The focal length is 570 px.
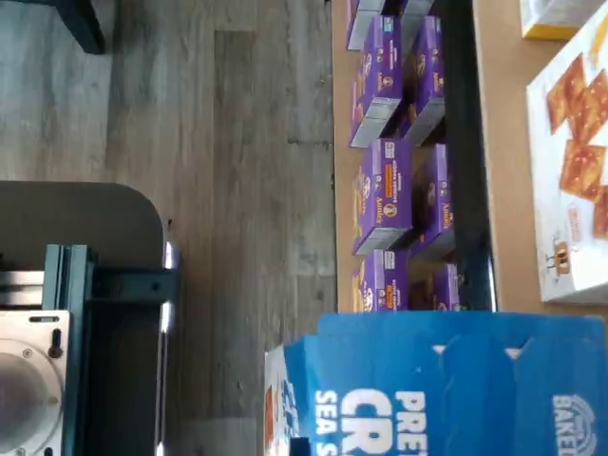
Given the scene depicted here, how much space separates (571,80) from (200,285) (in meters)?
0.82

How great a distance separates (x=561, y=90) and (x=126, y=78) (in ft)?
3.19

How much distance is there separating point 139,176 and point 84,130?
0.14 m

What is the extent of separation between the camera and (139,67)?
113.1 cm

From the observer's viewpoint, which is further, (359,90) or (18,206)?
(359,90)

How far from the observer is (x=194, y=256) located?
1048 millimetres

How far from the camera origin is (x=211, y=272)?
1.04 m

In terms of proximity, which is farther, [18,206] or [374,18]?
[374,18]

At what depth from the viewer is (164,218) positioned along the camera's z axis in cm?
106.1

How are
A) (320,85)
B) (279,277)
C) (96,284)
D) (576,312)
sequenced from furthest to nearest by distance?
(320,85)
(279,277)
(96,284)
(576,312)

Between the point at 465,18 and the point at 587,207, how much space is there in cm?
18.1

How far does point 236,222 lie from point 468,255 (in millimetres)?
733

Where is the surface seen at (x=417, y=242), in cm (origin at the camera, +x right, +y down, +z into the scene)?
(17.2, 0.7, 93.2)

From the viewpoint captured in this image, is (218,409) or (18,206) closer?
(18,206)

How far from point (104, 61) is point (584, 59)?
3.358 feet

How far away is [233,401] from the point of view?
0.99 meters

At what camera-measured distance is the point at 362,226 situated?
2.964 feet

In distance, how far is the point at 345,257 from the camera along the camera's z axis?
1.00 meters

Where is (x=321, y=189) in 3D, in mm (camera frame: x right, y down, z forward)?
(18, -95, 1107)

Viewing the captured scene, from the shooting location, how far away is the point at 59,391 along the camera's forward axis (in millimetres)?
589

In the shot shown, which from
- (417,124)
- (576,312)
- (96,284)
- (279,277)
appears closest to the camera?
(576,312)

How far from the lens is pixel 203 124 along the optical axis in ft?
3.65

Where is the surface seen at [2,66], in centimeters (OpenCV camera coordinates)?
(-59.6, -32.9, 110.7)
